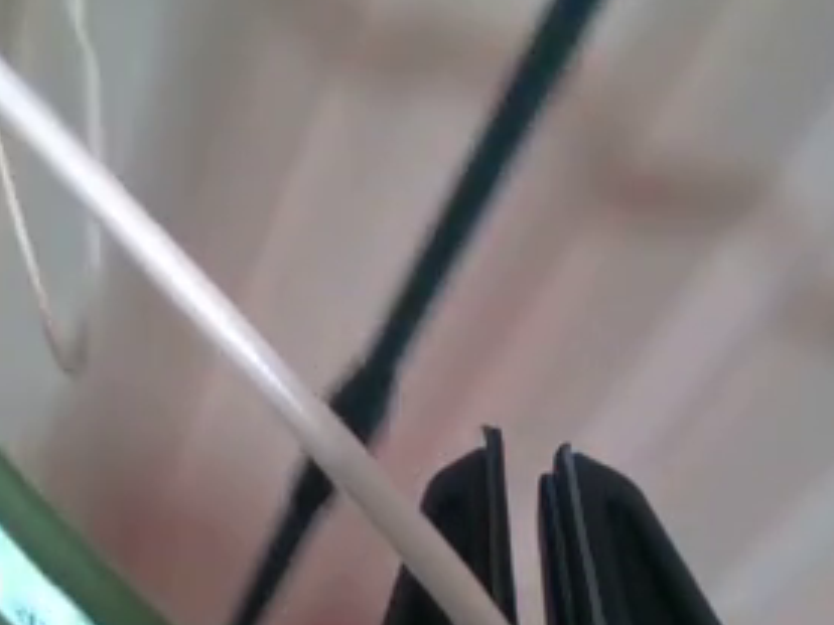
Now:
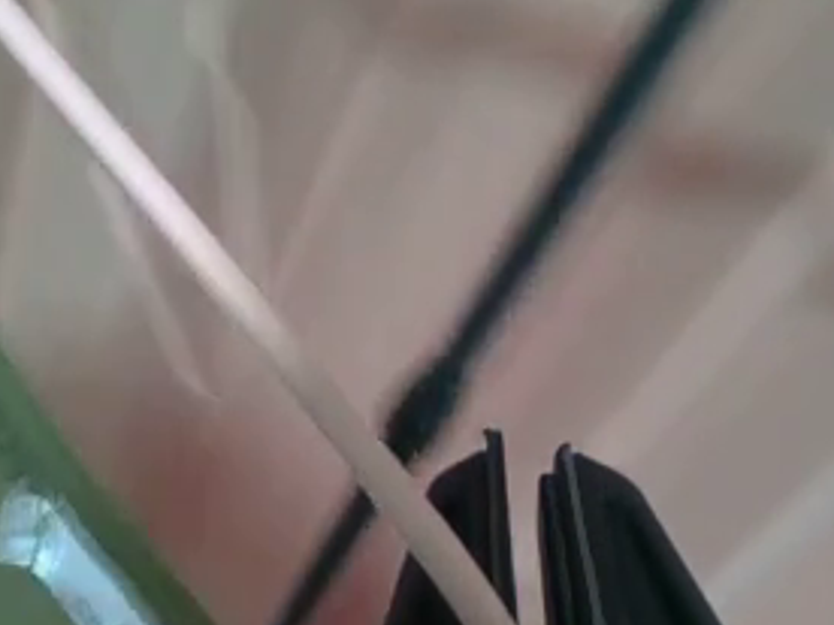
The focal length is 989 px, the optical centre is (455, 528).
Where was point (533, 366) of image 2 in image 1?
[495, 400]
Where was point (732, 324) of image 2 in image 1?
[696, 354]
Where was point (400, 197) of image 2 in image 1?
[347, 226]
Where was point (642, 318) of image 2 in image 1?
[603, 349]
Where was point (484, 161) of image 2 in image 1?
[430, 188]
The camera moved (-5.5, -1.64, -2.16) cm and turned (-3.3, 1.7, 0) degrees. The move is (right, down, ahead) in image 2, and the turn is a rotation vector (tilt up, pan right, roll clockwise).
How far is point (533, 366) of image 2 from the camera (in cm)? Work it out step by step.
Same point in image 1: (495, 400)
Lens distortion: small
With the camera's turn undone = (495, 400) rotated by (3.3, -1.7, 0) degrees = (466, 342)
Parallax in x = 466 - 533 = -67 px
Pixels from centre = 466 - 455 = 11 px
Depth = (focal length · move right - pixels from centre · move ahead) / parallax = (989 · (-5.5) - 11 · (-2.16)) / (-67) = (-5439.5 - (-23.76)) / (-67) = -5415.74 / (-67) = 80.8 cm
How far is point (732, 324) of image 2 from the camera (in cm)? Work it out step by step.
Same point in image 1: (696, 354)
Lens distortion: small
With the camera's turn undone = (696, 354) rotated by (3.3, -1.7, 0) degrees = (668, 296)
Parallax in x = 668 - 732 = -64 px
Pixels from centre = 668 - 455 = 213 px
Depth = (focal length · move right - pixels from centre · move ahead) / parallax = (989 · (-5.5) - 213 · (-2.16)) / (-64) = (-5439.5 - (-460.08)) / (-64) = -4979.42 / (-64) = 77.8 cm
